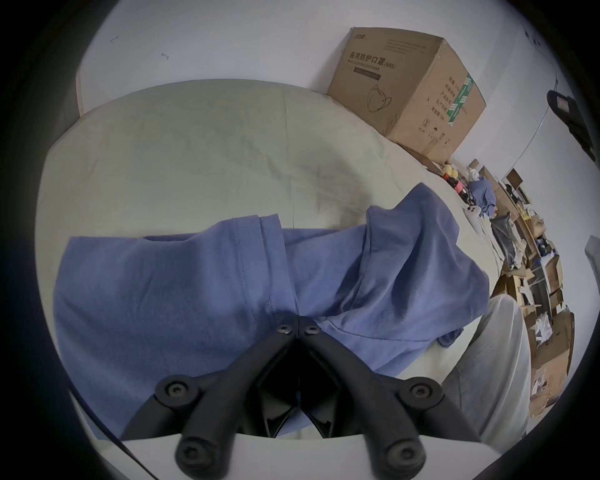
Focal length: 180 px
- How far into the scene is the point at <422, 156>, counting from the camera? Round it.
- Roughly 24 in from the viewpoint.
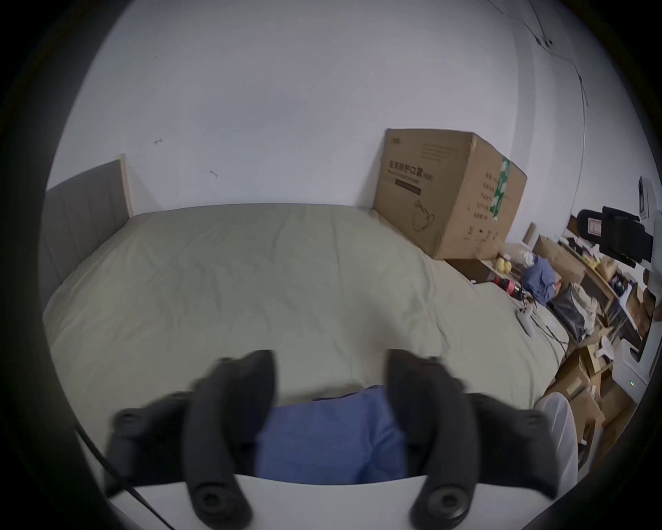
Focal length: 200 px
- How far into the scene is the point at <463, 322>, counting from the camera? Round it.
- Roughly 16 in from the viewpoint.
